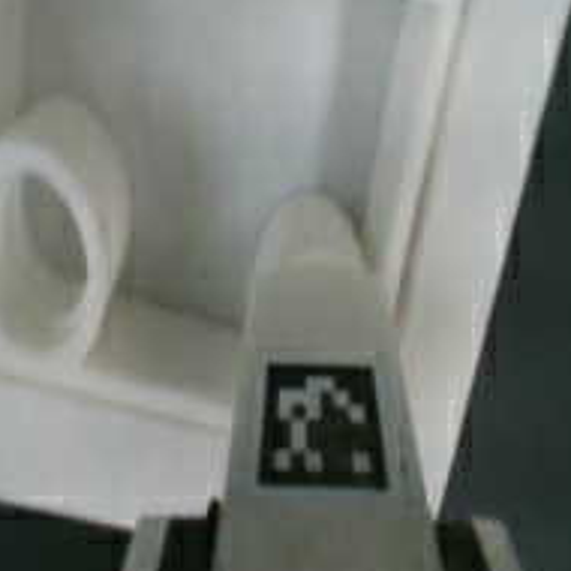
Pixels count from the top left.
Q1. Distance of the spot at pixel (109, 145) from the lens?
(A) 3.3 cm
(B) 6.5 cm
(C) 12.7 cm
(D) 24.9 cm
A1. C

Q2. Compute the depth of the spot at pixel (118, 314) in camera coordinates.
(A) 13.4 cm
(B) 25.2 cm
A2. A

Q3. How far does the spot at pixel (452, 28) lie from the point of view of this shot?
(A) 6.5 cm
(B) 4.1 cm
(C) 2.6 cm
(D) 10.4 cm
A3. D

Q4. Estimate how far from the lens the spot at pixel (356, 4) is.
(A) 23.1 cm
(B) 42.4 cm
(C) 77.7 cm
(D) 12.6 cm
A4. D

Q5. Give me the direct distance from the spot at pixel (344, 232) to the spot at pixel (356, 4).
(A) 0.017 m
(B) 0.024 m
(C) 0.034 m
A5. C

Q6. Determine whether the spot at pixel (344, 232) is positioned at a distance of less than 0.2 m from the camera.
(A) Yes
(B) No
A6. A

